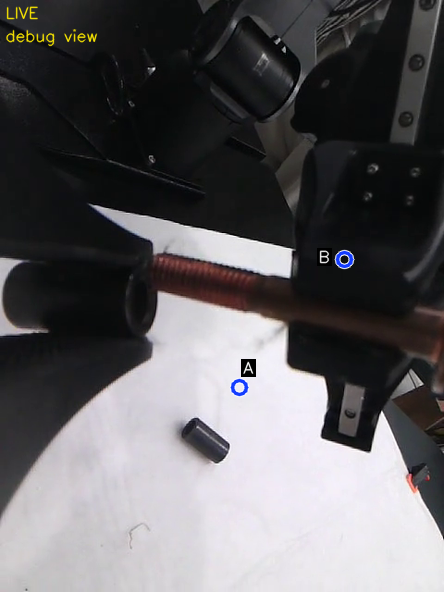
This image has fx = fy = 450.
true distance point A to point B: 12.9 inches
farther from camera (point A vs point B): Point A
